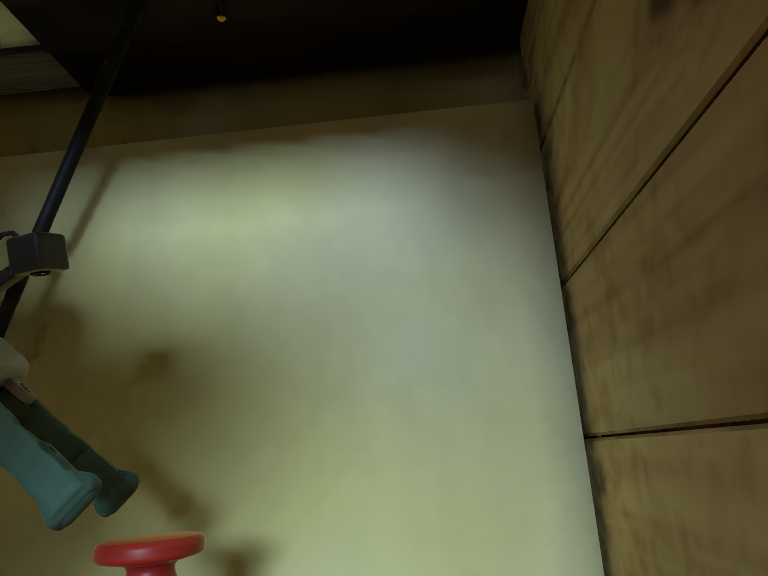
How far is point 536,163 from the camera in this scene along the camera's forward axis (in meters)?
0.606

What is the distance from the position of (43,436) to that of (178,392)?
15.1cm

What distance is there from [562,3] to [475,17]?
0.168m

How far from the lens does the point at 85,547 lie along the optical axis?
555 mm

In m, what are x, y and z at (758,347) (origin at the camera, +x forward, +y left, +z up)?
(0.262, -0.143, -0.023)

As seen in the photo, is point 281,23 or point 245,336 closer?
point 245,336

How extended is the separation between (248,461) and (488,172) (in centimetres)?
32.1

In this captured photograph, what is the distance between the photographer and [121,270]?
608mm

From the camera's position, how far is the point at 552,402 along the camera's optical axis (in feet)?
1.830

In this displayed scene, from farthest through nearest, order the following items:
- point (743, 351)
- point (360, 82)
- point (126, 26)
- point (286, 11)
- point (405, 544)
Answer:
point (360, 82) → point (286, 11) → point (126, 26) → point (405, 544) → point (743, 351)

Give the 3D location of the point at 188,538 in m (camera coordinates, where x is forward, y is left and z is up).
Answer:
(0.376, 0.107, -0.137)

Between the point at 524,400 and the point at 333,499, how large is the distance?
17.4cm

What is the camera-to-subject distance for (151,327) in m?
0.594

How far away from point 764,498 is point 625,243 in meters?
0.179

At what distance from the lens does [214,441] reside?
568 millimetres

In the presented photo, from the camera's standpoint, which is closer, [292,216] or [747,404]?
[747,404]

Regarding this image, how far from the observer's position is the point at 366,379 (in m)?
0.572

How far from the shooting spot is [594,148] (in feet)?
1.497

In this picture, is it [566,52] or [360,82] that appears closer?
[566,52]

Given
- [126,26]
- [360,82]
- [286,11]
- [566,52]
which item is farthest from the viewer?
[360,82]

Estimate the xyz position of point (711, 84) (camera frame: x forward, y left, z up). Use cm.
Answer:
(27.9, -13.3, 8.3)

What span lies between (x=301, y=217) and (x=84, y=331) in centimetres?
21.2

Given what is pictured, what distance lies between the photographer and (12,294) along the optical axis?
0.563 m
